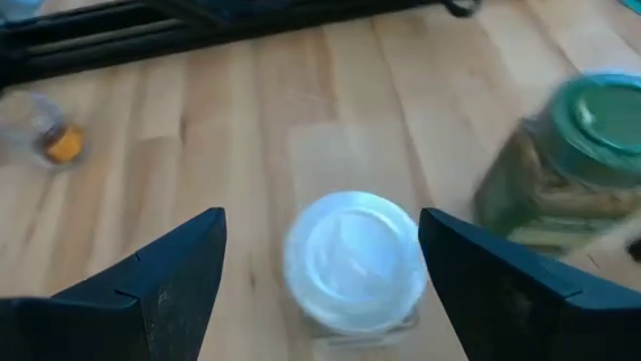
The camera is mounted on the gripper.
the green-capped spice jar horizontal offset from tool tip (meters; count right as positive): 0.091
